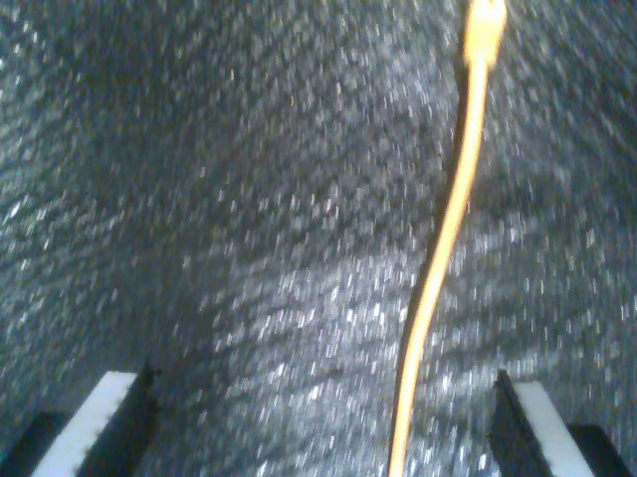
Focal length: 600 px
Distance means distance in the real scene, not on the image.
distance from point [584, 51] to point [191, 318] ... 7.4 inches.
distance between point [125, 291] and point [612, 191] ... 8.0 inches.
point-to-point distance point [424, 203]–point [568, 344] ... 3.4 inches.
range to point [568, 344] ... 10.1 inches.
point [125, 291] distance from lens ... 10.1 inches.
